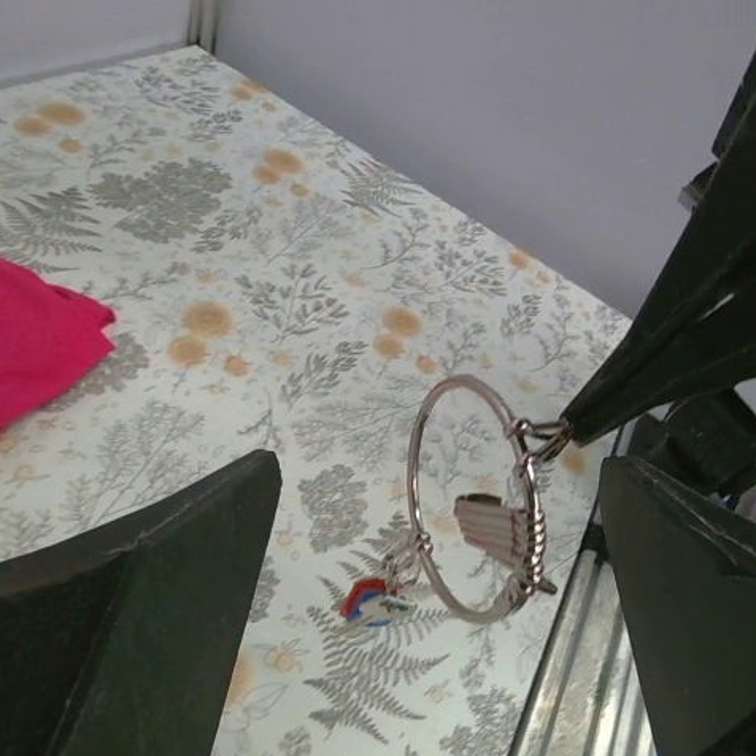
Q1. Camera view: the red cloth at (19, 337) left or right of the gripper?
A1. left

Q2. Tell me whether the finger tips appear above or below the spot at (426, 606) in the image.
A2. above

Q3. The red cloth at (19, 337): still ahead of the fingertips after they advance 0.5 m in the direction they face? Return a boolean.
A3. false

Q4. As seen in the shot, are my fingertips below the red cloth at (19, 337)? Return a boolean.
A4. true

